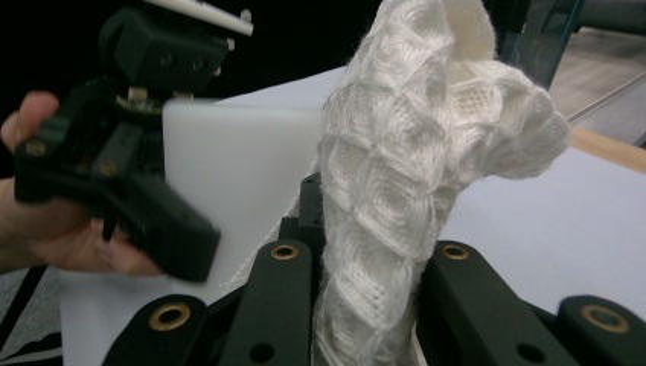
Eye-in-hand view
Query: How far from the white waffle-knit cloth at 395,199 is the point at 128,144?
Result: about 0.154 metres
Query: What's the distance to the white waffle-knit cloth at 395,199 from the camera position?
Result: about 0.065 metres
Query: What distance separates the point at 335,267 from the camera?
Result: about 0.069 metres
